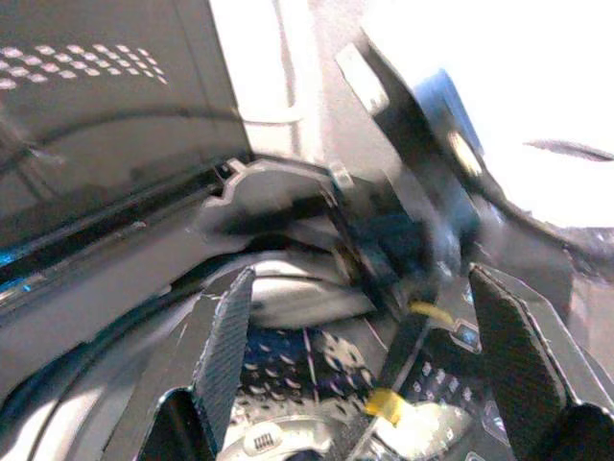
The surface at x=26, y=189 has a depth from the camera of 0.35 m.
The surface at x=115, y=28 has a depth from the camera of 0.36 m.
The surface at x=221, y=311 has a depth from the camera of 0.08 m.
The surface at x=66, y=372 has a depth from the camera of 0.38 m.
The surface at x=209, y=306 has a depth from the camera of 0.08 m.
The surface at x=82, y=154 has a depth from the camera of 0.37 m.
